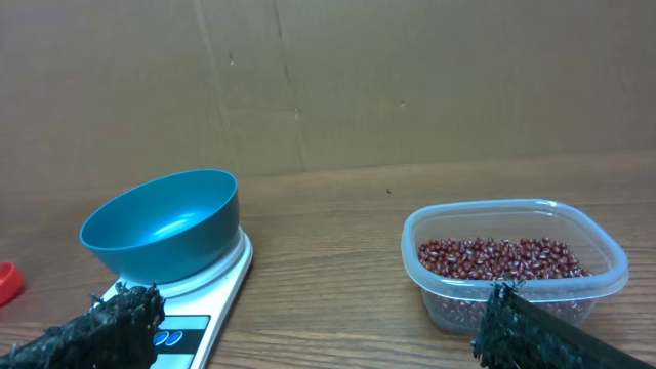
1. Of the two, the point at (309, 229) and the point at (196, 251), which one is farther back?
the point at (309, 229)
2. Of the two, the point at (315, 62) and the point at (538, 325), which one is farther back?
the point at (315, 62)
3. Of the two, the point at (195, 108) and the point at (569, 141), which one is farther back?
the point at (195, 108)
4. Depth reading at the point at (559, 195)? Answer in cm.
~44.6 cm
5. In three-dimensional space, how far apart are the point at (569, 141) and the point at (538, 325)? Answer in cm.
~60.0 cm
